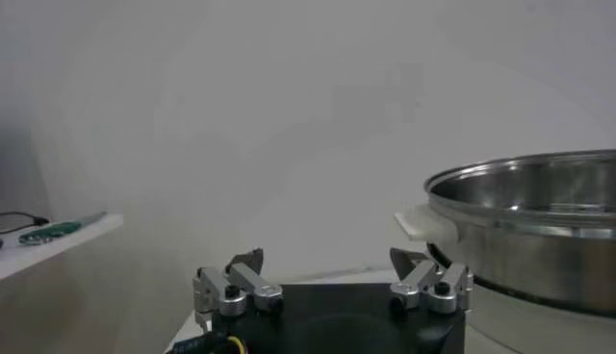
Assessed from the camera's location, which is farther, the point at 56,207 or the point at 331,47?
the point at 56,207

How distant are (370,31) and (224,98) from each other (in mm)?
306

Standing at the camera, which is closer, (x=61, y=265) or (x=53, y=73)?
(x=53, y=73)

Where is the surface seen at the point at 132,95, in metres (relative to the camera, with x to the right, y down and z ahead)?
(-0.354, -0.167, 0.622)

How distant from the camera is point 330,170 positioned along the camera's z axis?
63.8cm

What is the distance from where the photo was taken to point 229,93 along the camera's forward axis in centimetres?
61.7

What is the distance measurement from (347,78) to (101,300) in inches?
28.00

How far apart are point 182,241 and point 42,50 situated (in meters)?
0.460

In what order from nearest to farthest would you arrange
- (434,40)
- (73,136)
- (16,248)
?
(16,248) < (434,40) < (73,136)

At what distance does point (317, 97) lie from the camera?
61.4cm

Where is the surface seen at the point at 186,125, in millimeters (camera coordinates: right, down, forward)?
(-249, -109, 630)

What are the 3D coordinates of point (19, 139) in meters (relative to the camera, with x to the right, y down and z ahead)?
(-0.594, -0.083, 0.638)

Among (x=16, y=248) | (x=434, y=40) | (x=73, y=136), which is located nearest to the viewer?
(x=16, y=248)

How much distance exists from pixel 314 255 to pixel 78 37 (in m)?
0.632

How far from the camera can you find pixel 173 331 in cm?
69.9

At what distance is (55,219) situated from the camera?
2.163 feet

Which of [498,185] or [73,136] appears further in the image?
[73,136]

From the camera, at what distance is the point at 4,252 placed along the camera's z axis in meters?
0.402

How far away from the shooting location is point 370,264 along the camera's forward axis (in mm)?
669

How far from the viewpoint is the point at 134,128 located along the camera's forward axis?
632 mm

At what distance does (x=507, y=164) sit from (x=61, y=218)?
0.839 metres

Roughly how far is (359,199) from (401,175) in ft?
0.320

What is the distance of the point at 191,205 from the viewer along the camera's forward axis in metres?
0.656
